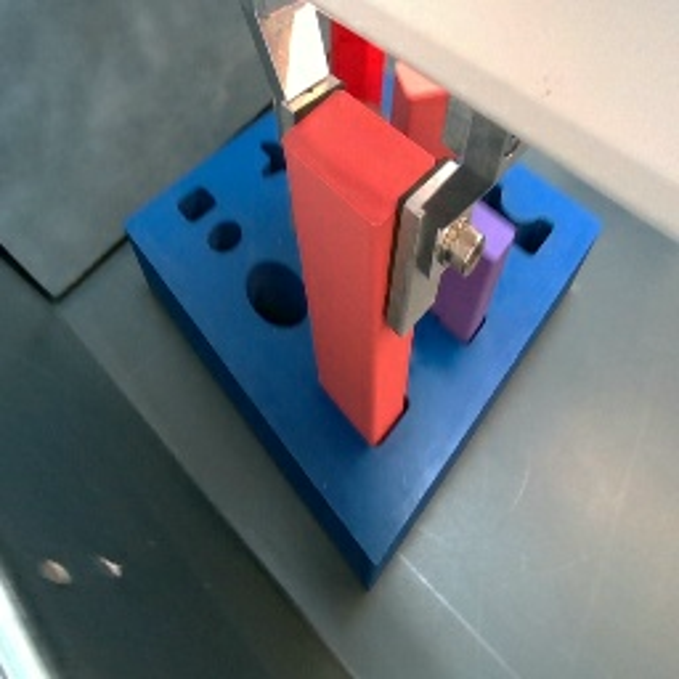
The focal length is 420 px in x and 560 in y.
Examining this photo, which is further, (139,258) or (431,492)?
(139,258)

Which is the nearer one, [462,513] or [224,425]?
[462,513]

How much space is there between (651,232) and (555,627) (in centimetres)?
26.4

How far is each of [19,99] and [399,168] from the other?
0.310 metres

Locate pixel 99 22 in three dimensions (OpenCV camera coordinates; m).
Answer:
(-0.180, -0.186, 0.319)

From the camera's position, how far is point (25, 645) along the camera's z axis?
88 millimetres

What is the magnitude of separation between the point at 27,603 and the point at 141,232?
0.204 m

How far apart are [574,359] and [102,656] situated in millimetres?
297

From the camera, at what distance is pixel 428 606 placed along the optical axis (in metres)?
0.222

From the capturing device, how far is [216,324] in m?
0.234

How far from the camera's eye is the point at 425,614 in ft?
0.722

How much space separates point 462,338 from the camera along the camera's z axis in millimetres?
228

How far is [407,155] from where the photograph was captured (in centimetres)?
11.9

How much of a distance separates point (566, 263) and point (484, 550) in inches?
5.55

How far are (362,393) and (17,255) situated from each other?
0.270m

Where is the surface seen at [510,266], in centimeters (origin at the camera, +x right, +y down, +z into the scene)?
(10.9, -3.5, 25.3)

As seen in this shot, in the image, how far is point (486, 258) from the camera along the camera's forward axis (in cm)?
19.4

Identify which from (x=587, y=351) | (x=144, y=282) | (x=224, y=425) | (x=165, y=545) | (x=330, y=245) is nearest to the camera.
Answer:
(x=330, y=245)

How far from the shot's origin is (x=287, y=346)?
230 millimetres

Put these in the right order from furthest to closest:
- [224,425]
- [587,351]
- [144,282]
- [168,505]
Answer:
[144,282]
[587,351]
[224,425]
[168,505]

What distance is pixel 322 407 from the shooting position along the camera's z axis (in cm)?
21.7

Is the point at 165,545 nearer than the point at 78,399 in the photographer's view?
Yes

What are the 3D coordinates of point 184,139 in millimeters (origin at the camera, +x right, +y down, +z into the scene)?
(-128, -133, 359)
